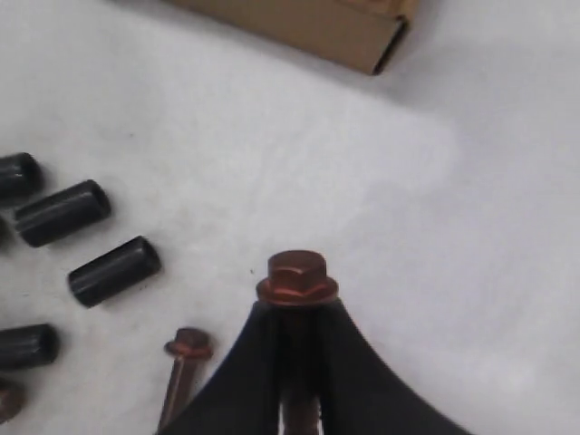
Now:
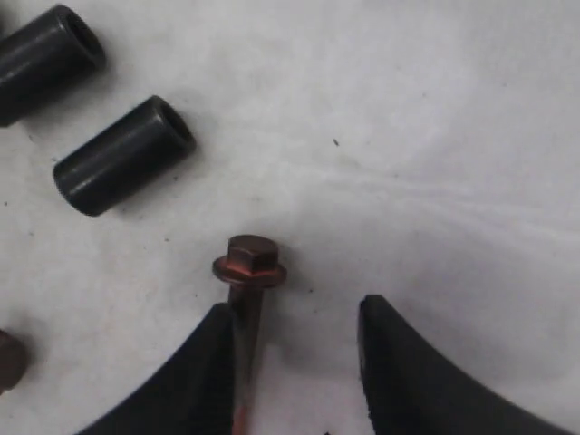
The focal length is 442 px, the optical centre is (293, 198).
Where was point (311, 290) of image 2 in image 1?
hidden
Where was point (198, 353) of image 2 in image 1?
on the gripper
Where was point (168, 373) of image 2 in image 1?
on the gripper
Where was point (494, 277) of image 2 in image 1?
hidden
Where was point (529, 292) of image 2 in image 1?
hidden
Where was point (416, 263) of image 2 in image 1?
hidden
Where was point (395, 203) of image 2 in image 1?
hidden
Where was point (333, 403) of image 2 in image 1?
out of view
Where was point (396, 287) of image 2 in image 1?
hidden
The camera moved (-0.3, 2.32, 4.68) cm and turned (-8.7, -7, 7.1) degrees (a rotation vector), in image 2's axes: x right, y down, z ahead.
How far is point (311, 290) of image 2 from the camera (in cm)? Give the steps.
Match in image 1: hidden, so can't triangulate
Depth by eye ≈ 12.8 cm
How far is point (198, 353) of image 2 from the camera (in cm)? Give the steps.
Match in image 1: it moves with the camera, so can't triangulate
Depth by eye ≈ 9.1 cm
